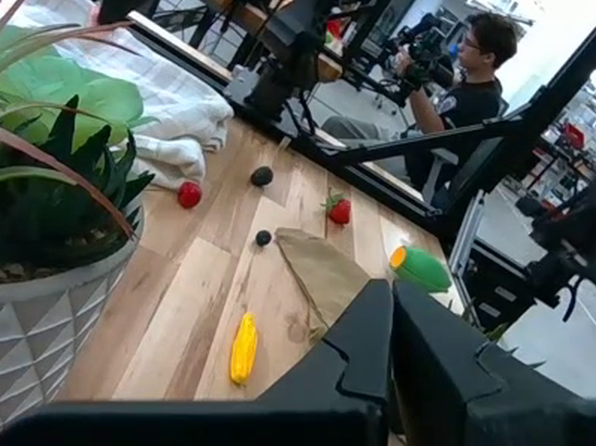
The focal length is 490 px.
The point at (x=174, y=223) appears at a camera distance of 0.44 m.
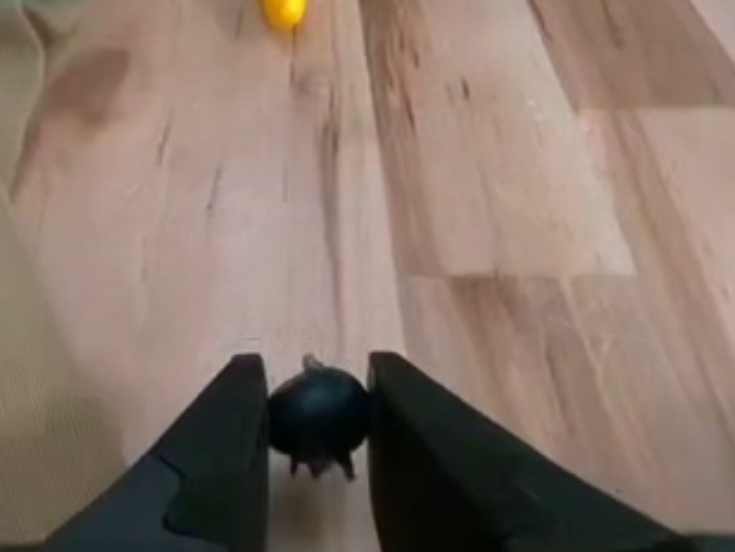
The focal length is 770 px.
The point at (x=203, y=500) appears at a camera distance of 0.06 m.
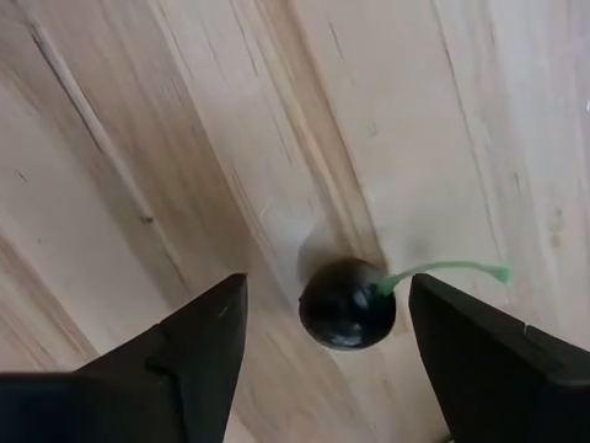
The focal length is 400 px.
The dark berry at (x=348, y=303) appears at a camera distance of 0.10 m.
